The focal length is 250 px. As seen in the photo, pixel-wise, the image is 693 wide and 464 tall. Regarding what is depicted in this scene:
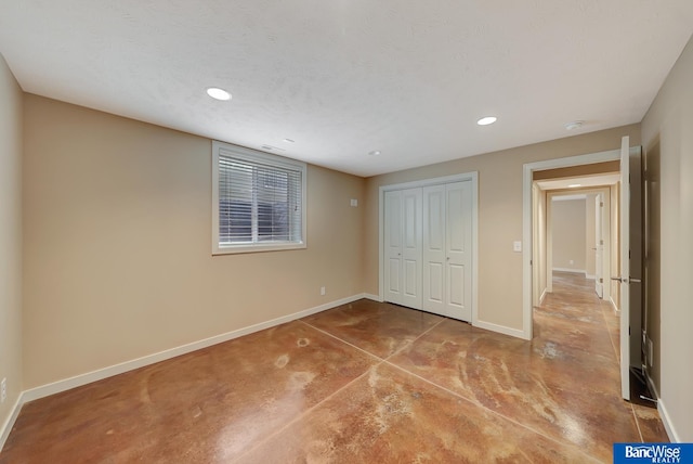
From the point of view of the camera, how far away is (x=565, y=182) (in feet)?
13.9

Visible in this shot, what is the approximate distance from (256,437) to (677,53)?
3433 millimetres

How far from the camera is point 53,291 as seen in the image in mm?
2023

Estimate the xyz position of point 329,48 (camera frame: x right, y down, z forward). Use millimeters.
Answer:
(-96, -1050, 1425)

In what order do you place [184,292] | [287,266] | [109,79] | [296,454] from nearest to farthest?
1. [296,454]
2. [109,79]
3. [184,292]
4. [287,266]

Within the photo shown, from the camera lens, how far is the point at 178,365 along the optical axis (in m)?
2.45

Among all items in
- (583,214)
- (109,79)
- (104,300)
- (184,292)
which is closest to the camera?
(109,79)

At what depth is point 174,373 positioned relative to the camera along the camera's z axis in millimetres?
2318

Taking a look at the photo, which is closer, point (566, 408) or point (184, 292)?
point (566, 408)

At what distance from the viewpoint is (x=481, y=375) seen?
7.41 feet

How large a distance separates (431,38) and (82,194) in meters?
2.91

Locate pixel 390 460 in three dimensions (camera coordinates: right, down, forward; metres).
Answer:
(0.25, 1.31, 1.43)

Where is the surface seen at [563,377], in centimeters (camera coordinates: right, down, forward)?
(194, 130, 223)

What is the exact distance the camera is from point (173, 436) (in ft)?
5.29

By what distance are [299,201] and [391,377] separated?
2631 mm

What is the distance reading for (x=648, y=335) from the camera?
218cm

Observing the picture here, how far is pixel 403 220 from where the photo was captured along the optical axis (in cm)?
430

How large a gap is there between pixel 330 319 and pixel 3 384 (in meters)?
2.91

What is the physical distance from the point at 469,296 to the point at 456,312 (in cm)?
34

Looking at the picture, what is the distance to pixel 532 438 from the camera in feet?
5.16

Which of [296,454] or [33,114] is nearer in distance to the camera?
[296,454]

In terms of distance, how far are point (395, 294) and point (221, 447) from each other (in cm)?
335

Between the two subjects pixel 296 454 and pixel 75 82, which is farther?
pixel 75 82
